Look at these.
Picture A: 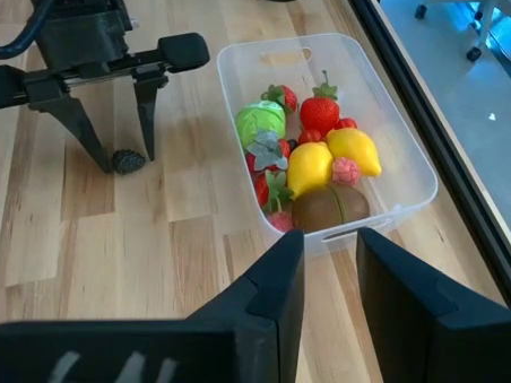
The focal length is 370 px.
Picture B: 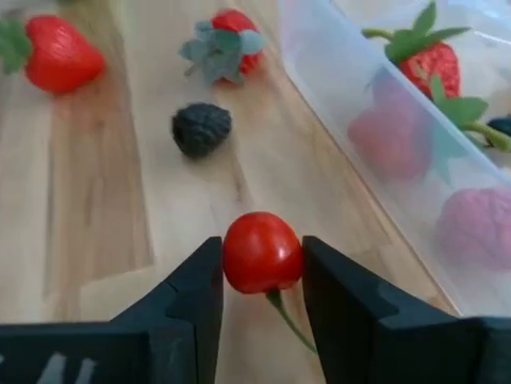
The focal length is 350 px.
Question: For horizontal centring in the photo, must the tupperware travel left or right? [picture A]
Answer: left

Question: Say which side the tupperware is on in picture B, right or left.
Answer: right

